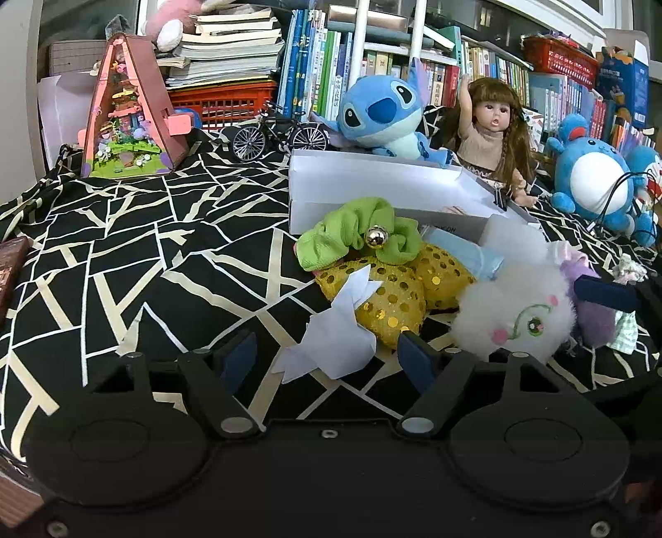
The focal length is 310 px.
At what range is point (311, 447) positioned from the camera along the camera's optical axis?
0.174 feet

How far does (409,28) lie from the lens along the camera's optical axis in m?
0.477

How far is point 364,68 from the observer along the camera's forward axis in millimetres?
517

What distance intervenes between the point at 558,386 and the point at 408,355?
0.069 m

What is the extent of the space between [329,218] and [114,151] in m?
0.430

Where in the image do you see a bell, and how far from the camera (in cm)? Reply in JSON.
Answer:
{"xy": [377, 237], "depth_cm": 18.1}

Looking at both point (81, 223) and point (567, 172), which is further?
point (567, 172)

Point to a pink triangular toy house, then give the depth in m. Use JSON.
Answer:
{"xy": [128, 112], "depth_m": 0.370}

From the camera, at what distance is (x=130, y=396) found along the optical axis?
6.1 centimetres

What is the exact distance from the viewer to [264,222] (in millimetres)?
305

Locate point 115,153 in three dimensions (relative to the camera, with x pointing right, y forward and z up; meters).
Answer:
(-0.348, 0.393, 0.176)

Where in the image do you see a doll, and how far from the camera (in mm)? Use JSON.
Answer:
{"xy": [492, 137], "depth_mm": 481}

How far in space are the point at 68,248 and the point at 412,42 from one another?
629 mm

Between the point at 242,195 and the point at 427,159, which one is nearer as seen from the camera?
the point at 242,195

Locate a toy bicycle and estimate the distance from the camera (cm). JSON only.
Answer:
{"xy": [277, 133], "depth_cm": 51.6}

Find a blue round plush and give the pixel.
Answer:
(592, 182)

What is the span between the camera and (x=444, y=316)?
0.697 ft

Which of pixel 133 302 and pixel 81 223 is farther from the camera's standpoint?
pixel 81 223

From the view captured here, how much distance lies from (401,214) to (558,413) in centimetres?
24.7

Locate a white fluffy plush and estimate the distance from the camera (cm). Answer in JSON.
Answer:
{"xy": [517, 315], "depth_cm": 16.2}

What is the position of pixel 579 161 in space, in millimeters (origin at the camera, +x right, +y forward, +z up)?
(508, 448, 203)

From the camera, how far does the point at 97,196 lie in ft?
1.102

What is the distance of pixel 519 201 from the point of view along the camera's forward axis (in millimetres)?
483
